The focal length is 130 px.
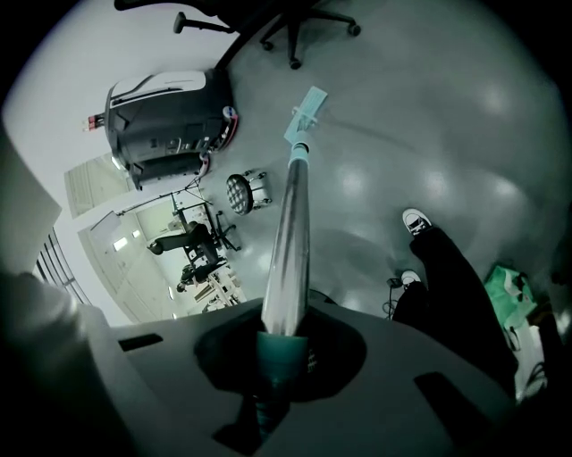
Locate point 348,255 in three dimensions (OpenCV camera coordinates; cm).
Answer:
(40.7, 17.7, 83.1)

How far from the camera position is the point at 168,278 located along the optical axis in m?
4.741

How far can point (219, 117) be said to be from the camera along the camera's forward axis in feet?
2.799

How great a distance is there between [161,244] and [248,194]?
4.871 feet

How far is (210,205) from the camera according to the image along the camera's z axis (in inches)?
84.21

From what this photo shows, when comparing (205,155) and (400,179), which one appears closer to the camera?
(400,179)

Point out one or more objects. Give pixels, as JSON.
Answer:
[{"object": "silver pole", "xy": [290, 223]}, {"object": "teal grip", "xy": [279, 354]}]

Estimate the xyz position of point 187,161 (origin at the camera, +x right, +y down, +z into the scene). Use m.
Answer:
(-1.271, -0.874, 1.397)

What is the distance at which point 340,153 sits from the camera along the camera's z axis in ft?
2.034

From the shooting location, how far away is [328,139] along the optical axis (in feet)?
2.064

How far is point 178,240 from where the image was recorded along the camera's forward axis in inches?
56.89

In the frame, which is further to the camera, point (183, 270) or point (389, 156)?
point (183, 270)

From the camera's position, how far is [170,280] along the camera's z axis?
478.8 cm

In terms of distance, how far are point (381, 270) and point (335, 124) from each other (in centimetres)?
87.1

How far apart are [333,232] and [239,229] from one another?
1293mm

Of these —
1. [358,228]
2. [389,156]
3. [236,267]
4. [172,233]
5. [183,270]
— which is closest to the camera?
[389,156]

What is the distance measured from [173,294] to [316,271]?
711.9cm

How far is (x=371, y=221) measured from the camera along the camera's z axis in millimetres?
656
